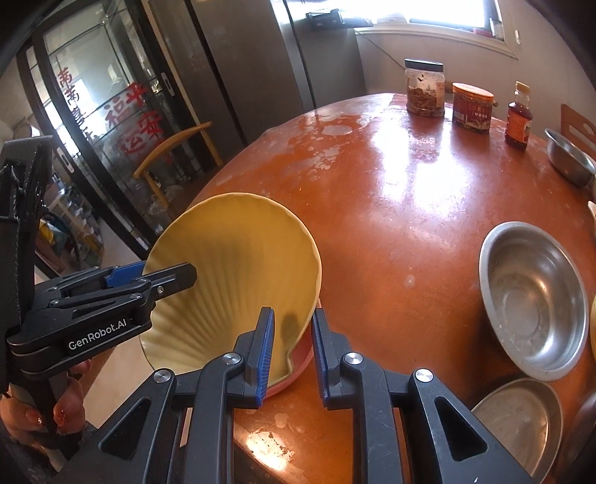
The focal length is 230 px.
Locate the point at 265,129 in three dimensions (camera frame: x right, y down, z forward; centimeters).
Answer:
(-14.4, -62.2, 102.0)

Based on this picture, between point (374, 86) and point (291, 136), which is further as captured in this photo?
point (374, 86)

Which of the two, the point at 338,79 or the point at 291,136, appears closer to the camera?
the point at 291,136

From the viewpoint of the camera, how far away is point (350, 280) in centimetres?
20.2

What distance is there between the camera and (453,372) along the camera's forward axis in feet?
0.416

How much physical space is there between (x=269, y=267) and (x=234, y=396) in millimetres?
98

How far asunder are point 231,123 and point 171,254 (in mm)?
1232

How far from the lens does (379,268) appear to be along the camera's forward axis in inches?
7.93

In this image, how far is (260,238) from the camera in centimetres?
15.7

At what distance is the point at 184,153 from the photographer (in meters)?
1.465

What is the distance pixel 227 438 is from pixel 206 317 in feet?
0.432

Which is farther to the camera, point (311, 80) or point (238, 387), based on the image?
point (311, 80)

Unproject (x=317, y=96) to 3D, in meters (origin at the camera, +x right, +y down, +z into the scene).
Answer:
(0.104, -0.680, 0.819)

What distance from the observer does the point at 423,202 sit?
0.780 feet

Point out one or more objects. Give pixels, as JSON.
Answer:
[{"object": "large round stainless-steel bowl", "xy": [536, 301]}, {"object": "salmon-pink plate", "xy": [298, 366]}]

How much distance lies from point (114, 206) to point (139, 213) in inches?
7.89

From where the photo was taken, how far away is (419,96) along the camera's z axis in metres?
0.367

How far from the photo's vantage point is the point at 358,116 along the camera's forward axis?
1.447ft
